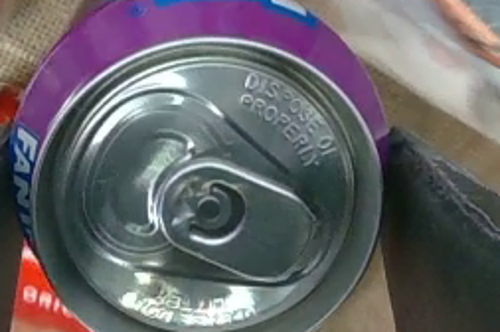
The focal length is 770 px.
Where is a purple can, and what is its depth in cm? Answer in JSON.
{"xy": [202, 129], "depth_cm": 12.1}
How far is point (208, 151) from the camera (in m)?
0.12
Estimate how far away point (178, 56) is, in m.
0.12
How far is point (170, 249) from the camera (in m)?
0.12
